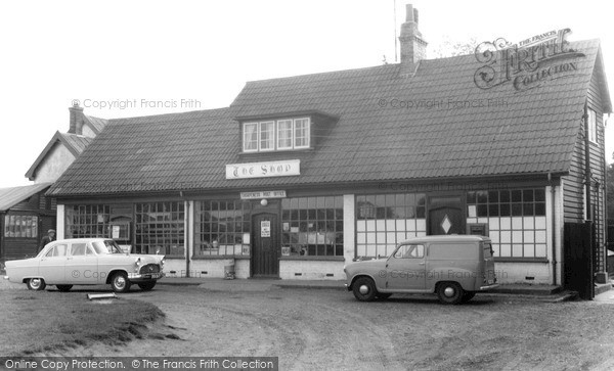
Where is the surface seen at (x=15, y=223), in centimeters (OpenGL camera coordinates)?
(-1599, -208, -4116)

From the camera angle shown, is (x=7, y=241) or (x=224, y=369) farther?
(x=7, y=241)

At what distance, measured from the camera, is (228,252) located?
26453 millimetres

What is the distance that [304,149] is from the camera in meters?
25.8

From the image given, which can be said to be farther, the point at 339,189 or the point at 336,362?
the point at 339,189

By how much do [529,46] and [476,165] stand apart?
536 centimetres

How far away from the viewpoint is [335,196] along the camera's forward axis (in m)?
24.4

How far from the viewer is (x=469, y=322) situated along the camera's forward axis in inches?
576

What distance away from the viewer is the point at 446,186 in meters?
22.2

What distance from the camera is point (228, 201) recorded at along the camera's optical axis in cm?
2647

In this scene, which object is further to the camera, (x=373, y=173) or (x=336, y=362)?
(x=373, y=173)

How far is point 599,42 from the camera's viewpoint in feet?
77.6

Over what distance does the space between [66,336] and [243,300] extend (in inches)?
322

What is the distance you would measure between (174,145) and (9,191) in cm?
1925

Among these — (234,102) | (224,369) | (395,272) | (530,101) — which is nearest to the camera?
(224,369)

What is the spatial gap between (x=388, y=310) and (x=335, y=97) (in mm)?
12290

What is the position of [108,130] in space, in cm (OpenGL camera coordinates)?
(-880, 246, -3331)

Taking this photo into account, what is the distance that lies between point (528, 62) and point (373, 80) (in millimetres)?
5907

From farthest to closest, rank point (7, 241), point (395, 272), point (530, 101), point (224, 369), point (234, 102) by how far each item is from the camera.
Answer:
1. point (7, 241)
2. point (234, 102)
3. point (530, 101)
4. point (395, 272)
5. point (224, 369)

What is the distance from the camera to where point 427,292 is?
18375 mm

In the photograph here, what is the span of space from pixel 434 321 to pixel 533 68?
11951 millimetres

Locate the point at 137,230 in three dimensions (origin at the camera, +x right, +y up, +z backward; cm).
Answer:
(-640, -170, -2833)

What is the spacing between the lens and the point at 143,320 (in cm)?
1360
